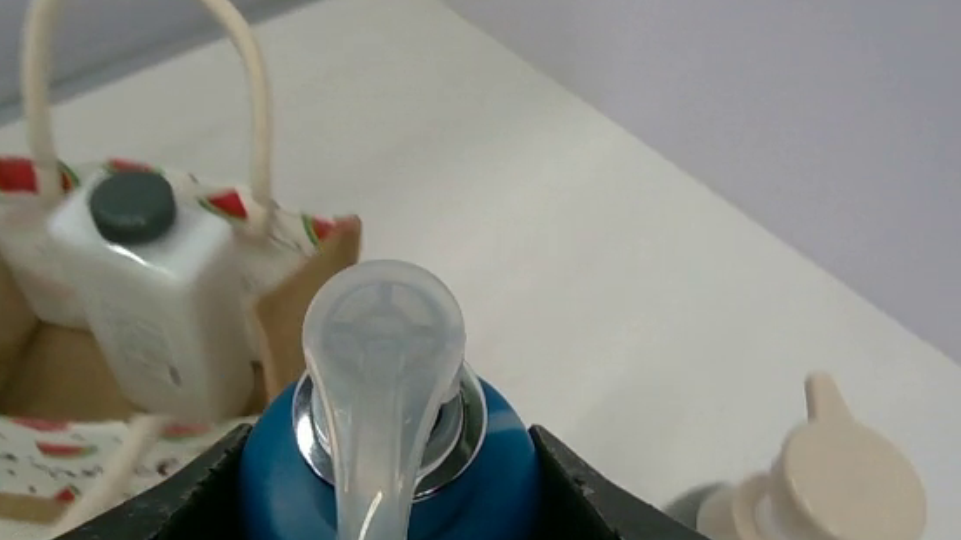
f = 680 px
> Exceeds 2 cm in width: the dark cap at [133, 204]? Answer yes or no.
yes
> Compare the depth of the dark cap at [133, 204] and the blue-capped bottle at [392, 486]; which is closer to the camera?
the blue-capped bottle
